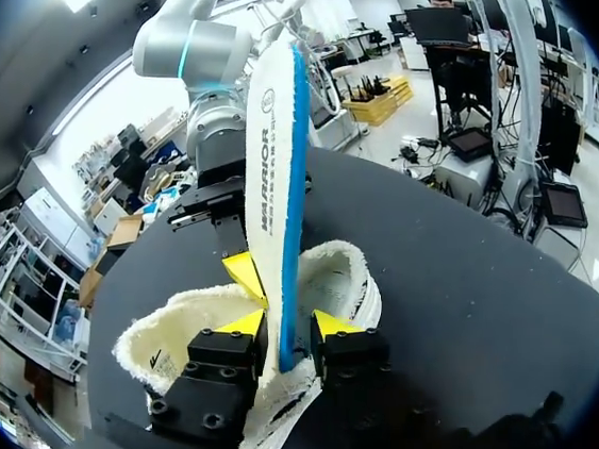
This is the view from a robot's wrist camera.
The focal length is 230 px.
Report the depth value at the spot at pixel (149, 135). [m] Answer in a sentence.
The spot at pixel (149, 135) lies at roughly 3.434 metres from the camera.

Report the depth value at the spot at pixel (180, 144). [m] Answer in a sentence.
The spot at pixel (180, 144) lies at roughly 3.565 metres from the camera.

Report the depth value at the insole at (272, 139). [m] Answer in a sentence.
The insole at (272, 139) lies at roughly 0.085 metres from the camera.

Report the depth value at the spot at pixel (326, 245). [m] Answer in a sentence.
The spot at pixel (326, 245) lies at roughly 0.172 metres from the camera.

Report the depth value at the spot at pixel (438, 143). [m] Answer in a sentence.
The spot at pixel (438, 143) lies at roughly 1.395 metres from the camera.

